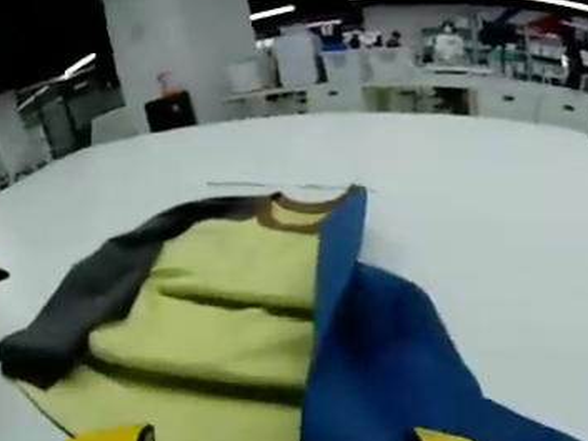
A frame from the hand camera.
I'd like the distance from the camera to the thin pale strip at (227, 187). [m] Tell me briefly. The depth is 0.554 m.
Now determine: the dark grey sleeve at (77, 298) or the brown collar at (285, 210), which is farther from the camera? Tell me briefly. That's the brown collar.
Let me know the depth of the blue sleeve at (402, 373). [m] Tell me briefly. About 0.178 m from the camera.
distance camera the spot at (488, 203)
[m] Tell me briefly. Somewhere near 0.381 m.
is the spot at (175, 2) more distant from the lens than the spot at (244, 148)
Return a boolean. true
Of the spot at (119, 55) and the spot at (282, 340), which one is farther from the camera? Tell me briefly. The spot at (119, 55), it's more distant.
